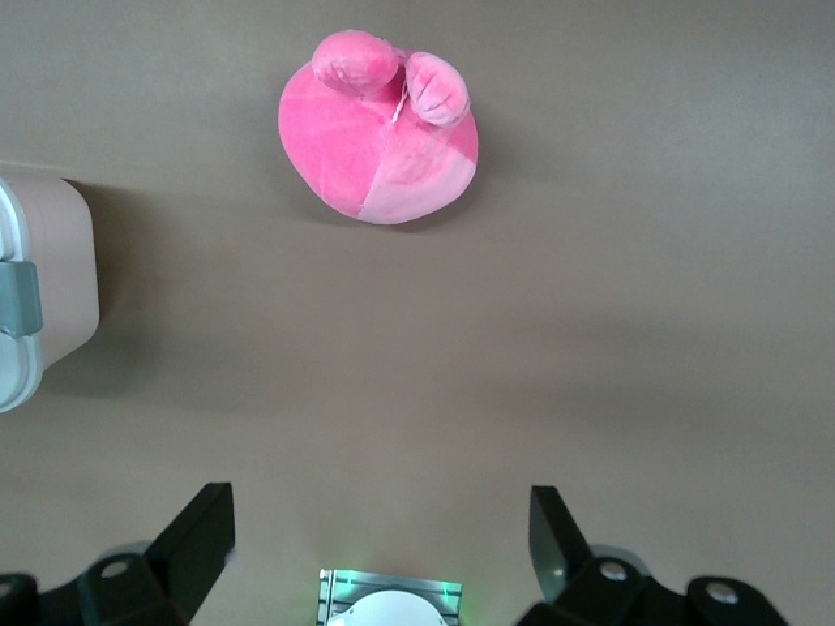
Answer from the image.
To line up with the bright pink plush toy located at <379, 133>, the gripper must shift left.
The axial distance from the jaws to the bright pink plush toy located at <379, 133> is 248 mm.
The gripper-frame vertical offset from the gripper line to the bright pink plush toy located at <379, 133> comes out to 173 mm up.
